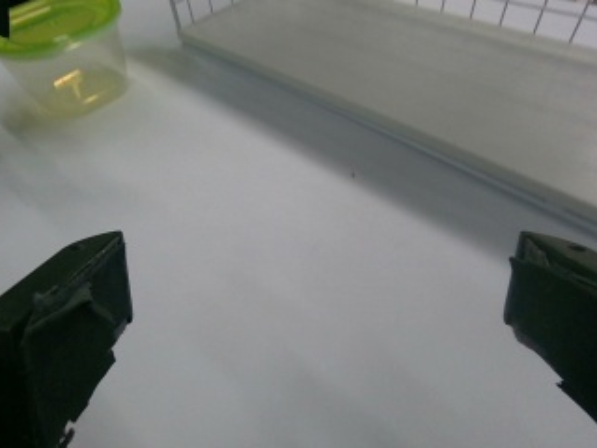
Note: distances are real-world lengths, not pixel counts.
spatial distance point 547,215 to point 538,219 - 0.2in
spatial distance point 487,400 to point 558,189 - 4.5in
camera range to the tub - 10.6in
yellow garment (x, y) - not in the image
